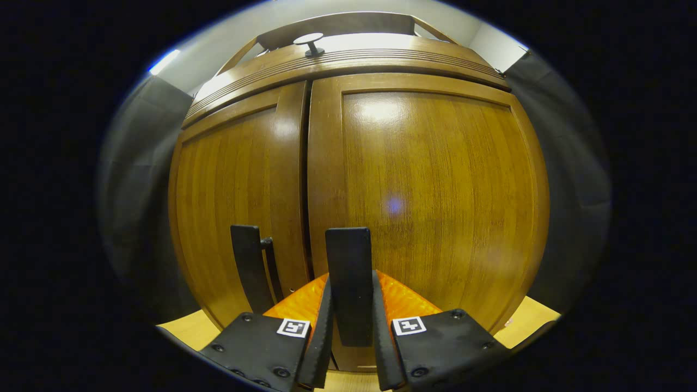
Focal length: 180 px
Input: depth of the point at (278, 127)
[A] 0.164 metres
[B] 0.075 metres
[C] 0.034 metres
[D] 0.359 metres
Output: A
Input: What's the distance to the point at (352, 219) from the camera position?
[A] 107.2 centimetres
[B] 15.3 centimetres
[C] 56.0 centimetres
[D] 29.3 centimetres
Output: B
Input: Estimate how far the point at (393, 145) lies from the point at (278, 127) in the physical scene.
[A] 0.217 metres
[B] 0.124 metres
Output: B
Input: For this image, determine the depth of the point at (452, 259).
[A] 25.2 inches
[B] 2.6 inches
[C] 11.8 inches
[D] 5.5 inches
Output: D
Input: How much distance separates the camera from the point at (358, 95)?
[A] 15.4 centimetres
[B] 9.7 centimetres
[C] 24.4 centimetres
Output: A
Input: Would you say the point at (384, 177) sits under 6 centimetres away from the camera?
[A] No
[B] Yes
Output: A
